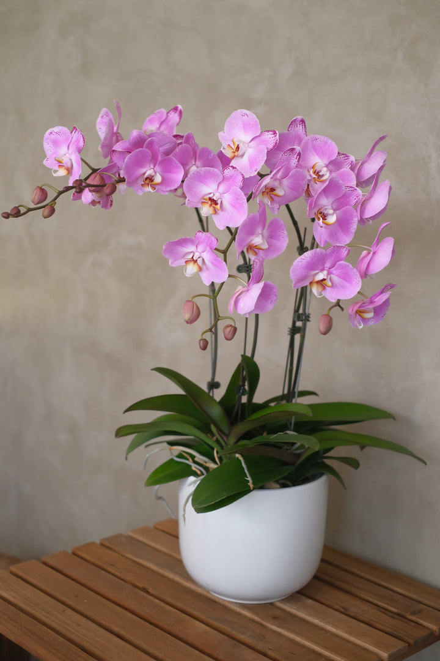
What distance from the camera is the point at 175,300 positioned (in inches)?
62.9

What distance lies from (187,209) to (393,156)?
21.8 inches

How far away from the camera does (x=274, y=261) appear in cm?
140

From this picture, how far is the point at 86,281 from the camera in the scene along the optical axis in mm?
1816

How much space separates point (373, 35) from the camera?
1.20m

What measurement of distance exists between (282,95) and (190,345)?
64 centimetres

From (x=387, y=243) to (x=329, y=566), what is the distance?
0.70m

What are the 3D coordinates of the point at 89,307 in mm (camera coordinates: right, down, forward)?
(-386, -68, 1818)

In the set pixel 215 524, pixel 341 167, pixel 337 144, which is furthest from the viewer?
pixel 337 144

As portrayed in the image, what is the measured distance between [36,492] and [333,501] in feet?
3.70

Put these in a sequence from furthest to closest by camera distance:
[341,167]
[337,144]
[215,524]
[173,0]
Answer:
1. [173,0]
2. [337,144]
3. [215,524]
4. [341,167]

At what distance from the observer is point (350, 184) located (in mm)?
850

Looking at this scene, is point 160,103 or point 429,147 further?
point 160,103

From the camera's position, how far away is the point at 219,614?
3.41ft

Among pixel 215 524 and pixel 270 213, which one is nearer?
pixel 215 524

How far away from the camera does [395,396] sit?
48.2 inches

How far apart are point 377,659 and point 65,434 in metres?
1.25

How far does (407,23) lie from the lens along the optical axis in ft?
3.78

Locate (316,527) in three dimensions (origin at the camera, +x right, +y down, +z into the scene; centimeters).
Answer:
(17, 34, 106)

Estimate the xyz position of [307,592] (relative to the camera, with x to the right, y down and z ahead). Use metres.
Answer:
(0.16, 0.48, 1.12)

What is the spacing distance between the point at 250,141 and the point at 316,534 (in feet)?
2.17

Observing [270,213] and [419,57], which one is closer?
[419,57]

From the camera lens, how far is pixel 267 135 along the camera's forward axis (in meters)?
0.81
